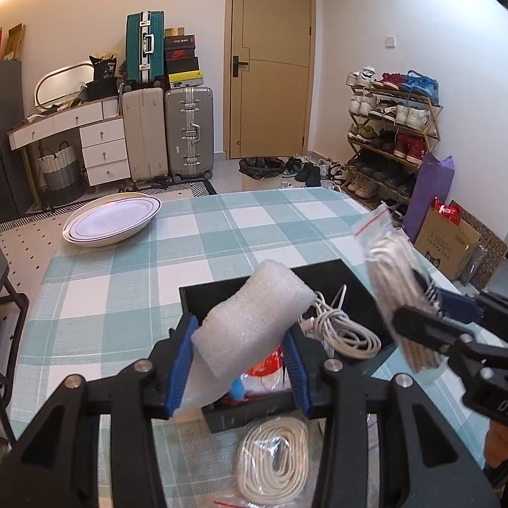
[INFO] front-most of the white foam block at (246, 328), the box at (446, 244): The white foam block
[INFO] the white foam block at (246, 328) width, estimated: 30 millimeters
